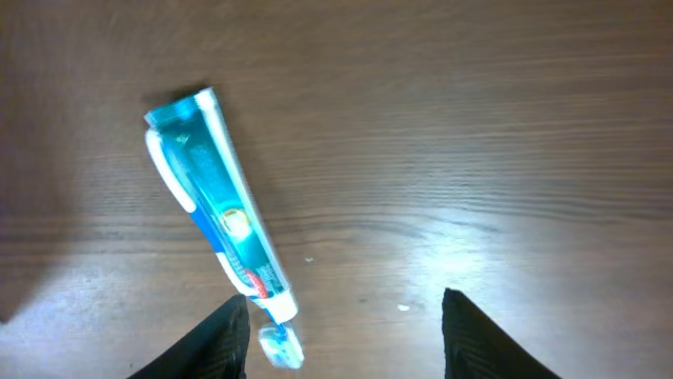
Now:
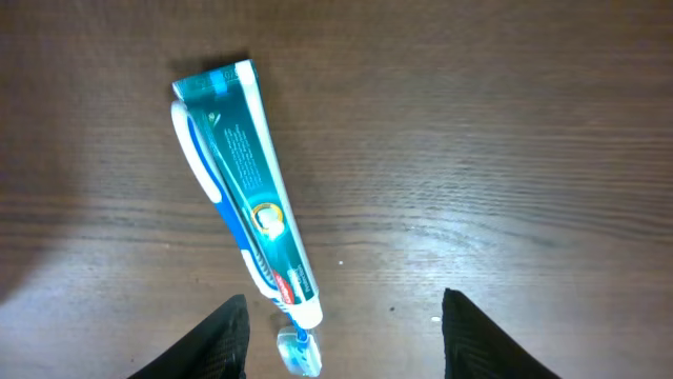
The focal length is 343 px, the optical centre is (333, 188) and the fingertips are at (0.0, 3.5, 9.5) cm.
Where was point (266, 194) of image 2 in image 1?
[231, 201]
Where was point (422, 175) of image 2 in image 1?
[370, 176]
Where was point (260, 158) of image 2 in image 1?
[223, 171]
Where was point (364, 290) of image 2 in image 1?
[334, 284]
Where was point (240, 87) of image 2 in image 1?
[200, 114]
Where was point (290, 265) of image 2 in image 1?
[260, 264]
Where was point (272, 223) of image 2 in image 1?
[239, 226]
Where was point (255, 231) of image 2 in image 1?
[225, 234]
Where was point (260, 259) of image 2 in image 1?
[235, 261]
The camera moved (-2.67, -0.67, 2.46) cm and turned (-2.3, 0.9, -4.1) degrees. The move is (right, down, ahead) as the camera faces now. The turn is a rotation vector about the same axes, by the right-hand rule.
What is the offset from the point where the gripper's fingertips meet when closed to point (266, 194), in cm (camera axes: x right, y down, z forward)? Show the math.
In image 1: (231, 201)
Lens distortion: small
Corrected for the turn = (231, 201) rotated by (2.3, -0.9, 4.1) degrees = (225, 180)
Shift in x = 225 - 266 = -41 px
Pixels from centre = 225 - 333 = -108 px
Depth = (focal length * move right - pixels from centre * move ahead) / shift = (343 * (-2.67) - (-108) * 2.46) / (-41) = (-915.81 - (-265.68)) / (-41) = -650.13 / (-41) = 15.9 cm
Right of the camera = (x - centre x) * depth / focal length = (266 - 333) * 15.9 / 343 = -3.1 cm
Down from the camera = (y - centre y) * depth / focal length = (194 - 188) * 15.9 / 343 = 0.3 cm
Offset = (right, down, depth) - fingertips = (-3.1, 0.3, 15.9) - (0.0, 3.5, 9.5) = (-3.1, -3.2, 6.4) cm
Would the fingertips close on that exact spot? no
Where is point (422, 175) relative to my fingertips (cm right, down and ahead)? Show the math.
In image 1: (370, 176)
Lens distortion: small
Corrected for the turn = (370, 176) rotated by (2.3, -0.9, 4.1) degrees = (366, 165)
Shift in x = 366 - 422 = -56 px
Pixels from centre = 366 - 333 = 33 px
Depth = (focal length * move right - pixels from centre * move ahead) / shift = (343 * (-2.67) - 33 * 2.46) / (-56) = (-915.81 - 81.18) / (-56) = -996.99 / (-56) = 17.8 cm
Right of the camera = (x - centre x) * depth / focal length = (422 - 333) * 17.8 / 343 = 4.6 cm
Down from the camera = (y - centre y) * depth / focal length = (175 - 188) * 17.8 / 343 = -0.7 cm
Offset = (right, down, depth) - fingertips = (4.6, -0.7, 17.8) - (0.0, 3.5, 9.5) = (4.6, -4.2, 8.3) cm
Would the fingertips close on that exact spot? no
